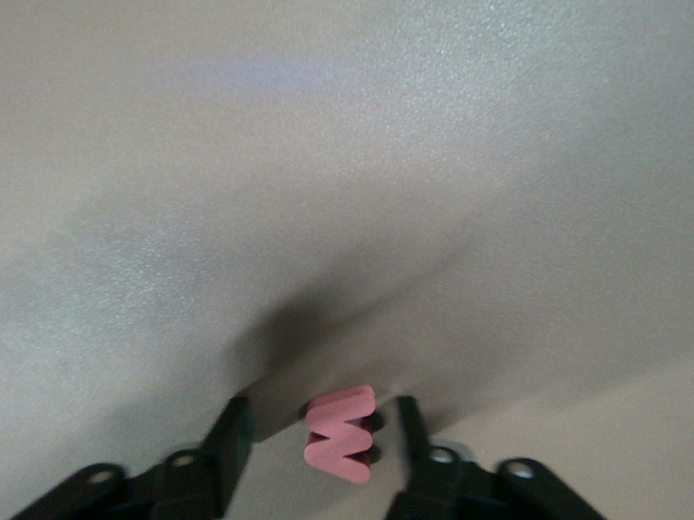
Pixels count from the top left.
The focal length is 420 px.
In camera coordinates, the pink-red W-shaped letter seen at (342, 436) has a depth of 0.147 m.
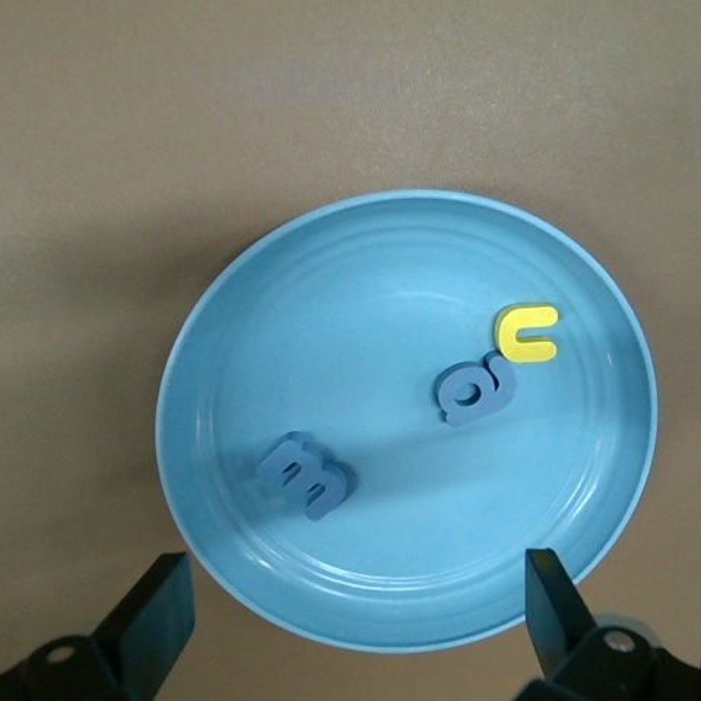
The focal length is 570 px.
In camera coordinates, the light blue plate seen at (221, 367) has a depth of 0.218 m.
